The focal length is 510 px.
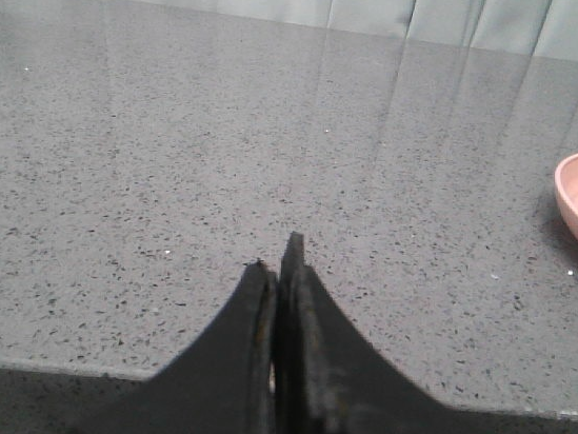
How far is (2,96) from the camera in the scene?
14.53 inches

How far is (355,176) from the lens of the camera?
0.334 meters

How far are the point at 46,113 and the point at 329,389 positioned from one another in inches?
13.61

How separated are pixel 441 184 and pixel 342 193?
0.074 meters

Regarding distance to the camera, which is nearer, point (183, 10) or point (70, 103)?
point (70, 103)

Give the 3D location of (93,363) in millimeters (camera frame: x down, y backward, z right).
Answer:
(51, -183, -68)

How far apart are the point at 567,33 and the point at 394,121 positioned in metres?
0.461

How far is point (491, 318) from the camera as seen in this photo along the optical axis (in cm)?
23.3

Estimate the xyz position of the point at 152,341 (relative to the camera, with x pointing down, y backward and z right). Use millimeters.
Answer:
(46, -195, -51)

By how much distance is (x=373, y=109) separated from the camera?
0.453 metres

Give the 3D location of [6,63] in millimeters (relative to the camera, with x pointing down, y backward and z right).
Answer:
(-129, -428, -237)

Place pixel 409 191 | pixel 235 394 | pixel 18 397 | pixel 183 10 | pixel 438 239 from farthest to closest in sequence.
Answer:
pixel 183 10 > pixel 409 191 > pixel 438 239 > pixel 18 397 > pixel 235 394

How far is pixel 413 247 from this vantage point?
10.74 inches

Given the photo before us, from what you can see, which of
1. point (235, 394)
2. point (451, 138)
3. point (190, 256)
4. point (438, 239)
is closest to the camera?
point (235, 394)

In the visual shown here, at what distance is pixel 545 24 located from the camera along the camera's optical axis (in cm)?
72.2

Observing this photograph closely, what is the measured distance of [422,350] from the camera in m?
0.210

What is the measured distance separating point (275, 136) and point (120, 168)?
118 millimetres

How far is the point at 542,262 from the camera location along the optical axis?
27.6cm

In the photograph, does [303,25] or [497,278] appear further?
[303,25]

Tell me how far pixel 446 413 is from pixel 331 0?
0.721 metres

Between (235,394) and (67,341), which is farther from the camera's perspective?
(67,341)

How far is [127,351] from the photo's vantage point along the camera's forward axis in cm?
19.0

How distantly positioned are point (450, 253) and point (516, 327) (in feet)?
0.175
